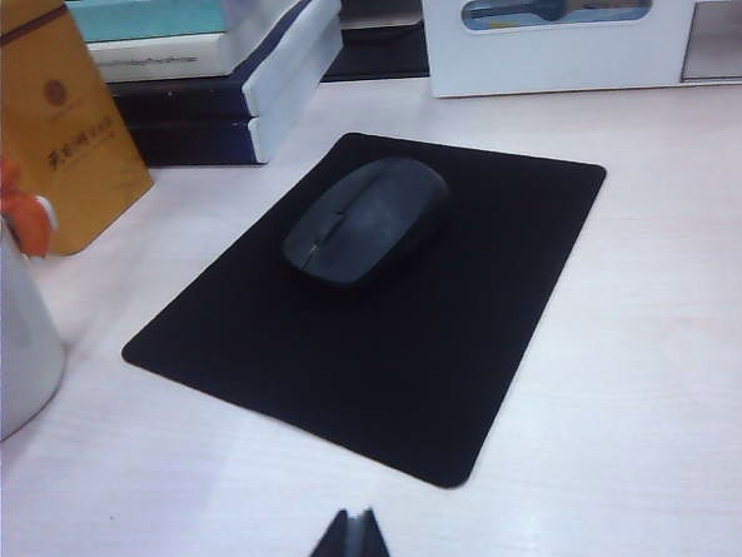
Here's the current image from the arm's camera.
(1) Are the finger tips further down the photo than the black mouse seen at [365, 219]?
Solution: Yes.
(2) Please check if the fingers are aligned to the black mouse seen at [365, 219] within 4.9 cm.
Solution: Yes.
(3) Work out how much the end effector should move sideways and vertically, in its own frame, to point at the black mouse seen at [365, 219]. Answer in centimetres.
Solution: Left by 1.6 cm / down by 3.3 cm.
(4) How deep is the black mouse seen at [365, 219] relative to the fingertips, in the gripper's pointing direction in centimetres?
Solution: 19.9 cm.
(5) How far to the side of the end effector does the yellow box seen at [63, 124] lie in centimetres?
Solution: Left by 18.9 cm.
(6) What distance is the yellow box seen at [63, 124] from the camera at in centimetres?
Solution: 32.0 cm.
